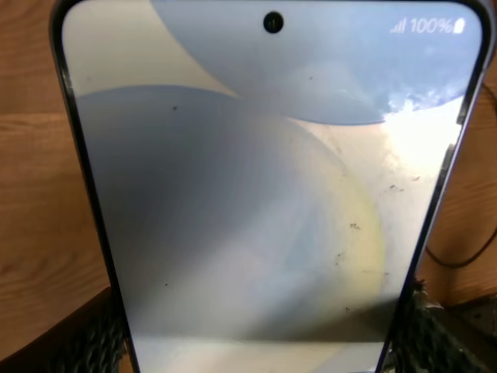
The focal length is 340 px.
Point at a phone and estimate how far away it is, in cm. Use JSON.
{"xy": [270, 113], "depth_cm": 6.4}
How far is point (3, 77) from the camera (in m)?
0.353
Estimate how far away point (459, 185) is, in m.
0.555
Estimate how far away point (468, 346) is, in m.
0.062
